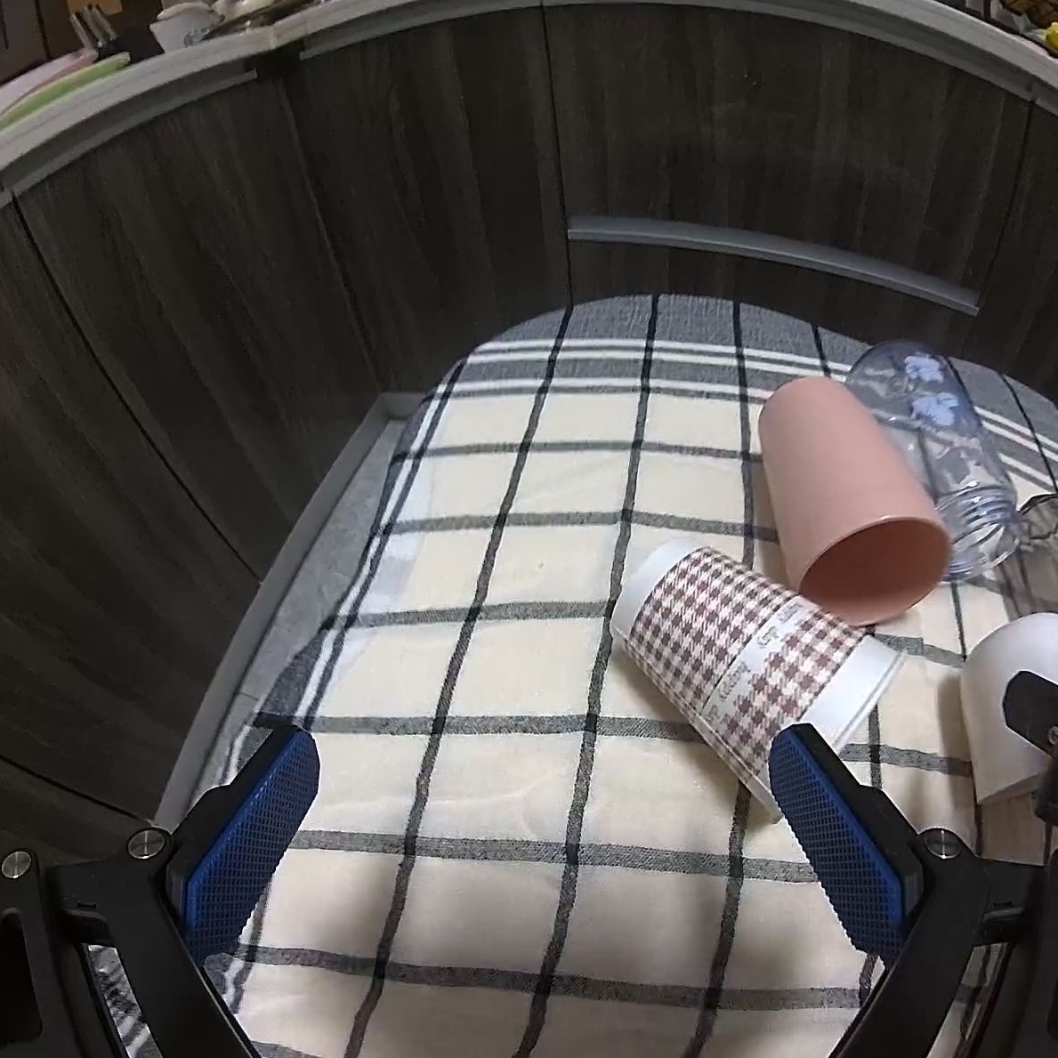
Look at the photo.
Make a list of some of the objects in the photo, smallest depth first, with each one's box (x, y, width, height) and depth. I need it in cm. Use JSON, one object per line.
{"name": "checkered paper cup", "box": [611, 540, 293, 280], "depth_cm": 16.1}
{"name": "clear glass cup", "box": [846, 340, 175, 240], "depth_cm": 21.8}
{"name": "pink plastic cup", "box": [759, 377, 192, 249], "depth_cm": 22.1}

